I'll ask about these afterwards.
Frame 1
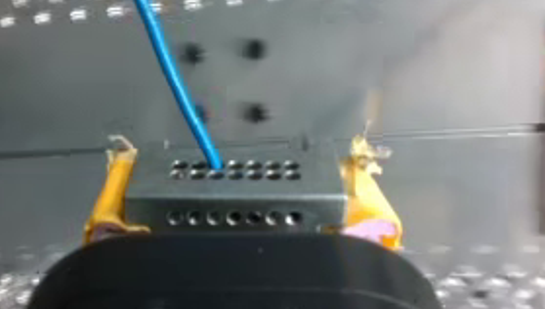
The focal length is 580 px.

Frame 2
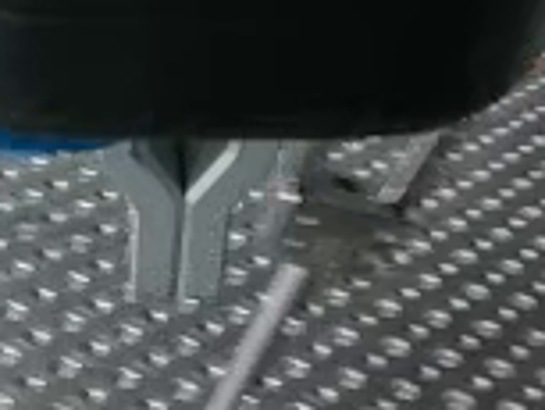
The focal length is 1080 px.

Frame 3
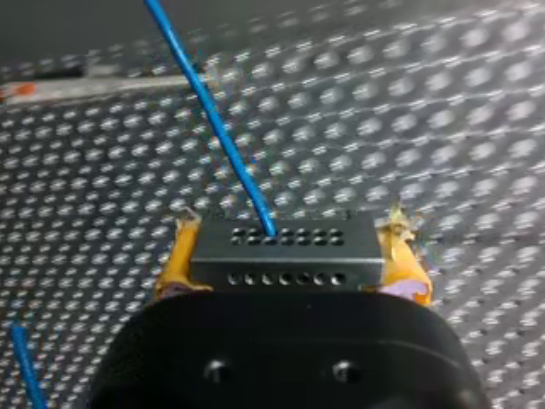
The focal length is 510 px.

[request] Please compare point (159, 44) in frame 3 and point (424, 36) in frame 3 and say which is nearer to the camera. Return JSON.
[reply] {"value": "point (424, 36) in frame 3"}
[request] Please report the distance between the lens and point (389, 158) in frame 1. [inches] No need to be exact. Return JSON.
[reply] {"value_in": 11}
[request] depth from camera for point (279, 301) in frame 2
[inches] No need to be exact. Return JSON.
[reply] {"value_in": 11}
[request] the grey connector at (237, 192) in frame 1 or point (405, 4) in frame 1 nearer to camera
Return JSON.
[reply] {"value": "grey connector at (237, 192) in frame 1"}
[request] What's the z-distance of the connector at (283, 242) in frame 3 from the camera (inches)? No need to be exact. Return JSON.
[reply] {"value_in": 5}
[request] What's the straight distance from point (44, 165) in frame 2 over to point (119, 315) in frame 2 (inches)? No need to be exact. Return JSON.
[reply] {"value_in": 3}
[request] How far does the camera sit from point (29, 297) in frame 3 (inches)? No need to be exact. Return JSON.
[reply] {"value_in": 18}
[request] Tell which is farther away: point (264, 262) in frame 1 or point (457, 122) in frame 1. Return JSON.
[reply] {"value": "point (457, 122) in frame 1"}
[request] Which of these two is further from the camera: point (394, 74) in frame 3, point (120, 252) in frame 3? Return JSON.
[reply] {"value": "point (120, 252) in frame 3"}
